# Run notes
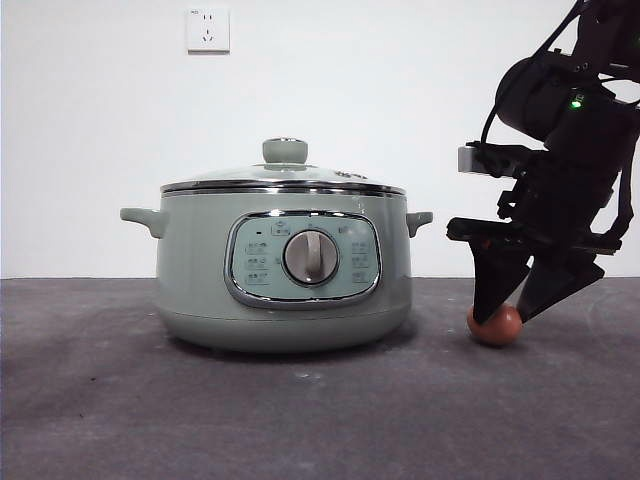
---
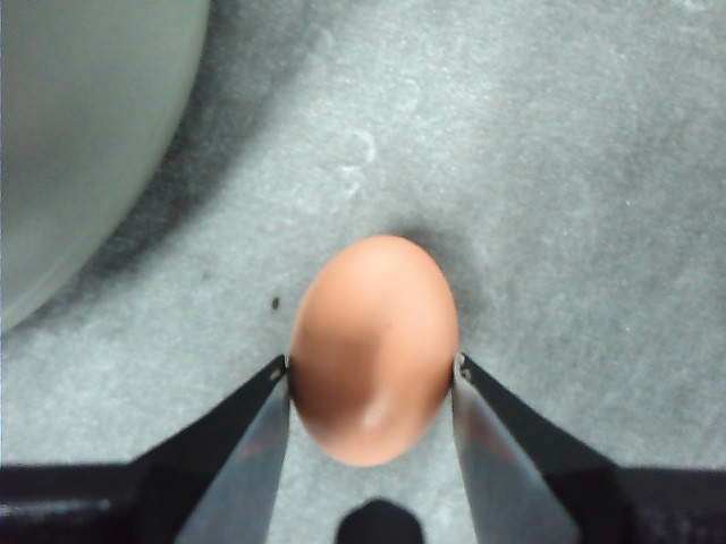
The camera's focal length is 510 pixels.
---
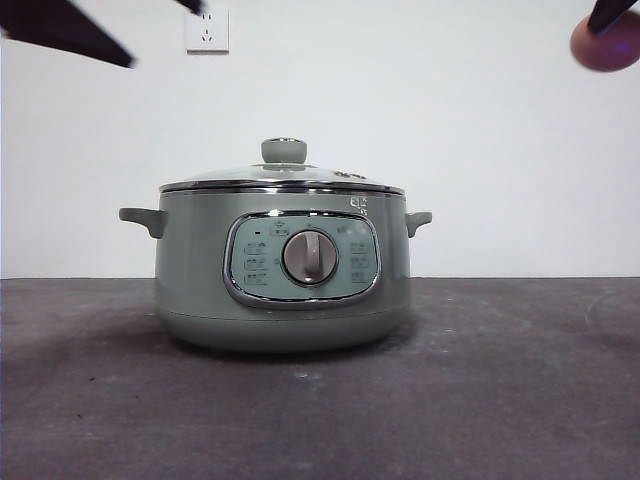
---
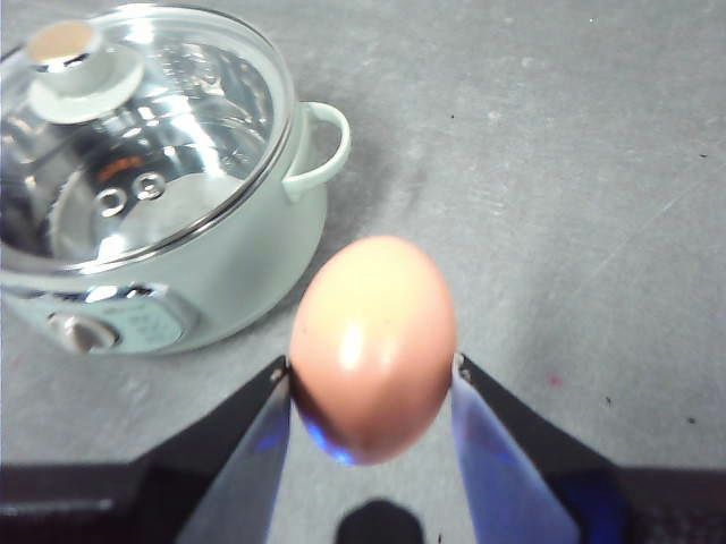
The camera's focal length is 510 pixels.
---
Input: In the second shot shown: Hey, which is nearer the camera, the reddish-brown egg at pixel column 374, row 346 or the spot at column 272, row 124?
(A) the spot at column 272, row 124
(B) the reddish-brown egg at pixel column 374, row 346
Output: (B)
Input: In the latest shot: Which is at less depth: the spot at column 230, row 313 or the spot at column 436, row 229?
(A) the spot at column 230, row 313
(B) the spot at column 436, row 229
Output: (A)
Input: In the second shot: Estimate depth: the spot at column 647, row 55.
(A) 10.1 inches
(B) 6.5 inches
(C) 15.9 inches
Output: (B)
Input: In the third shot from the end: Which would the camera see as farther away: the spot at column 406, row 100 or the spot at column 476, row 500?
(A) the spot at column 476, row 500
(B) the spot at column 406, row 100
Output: (B)
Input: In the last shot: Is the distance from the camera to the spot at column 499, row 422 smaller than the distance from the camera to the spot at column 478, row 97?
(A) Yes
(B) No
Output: (A)
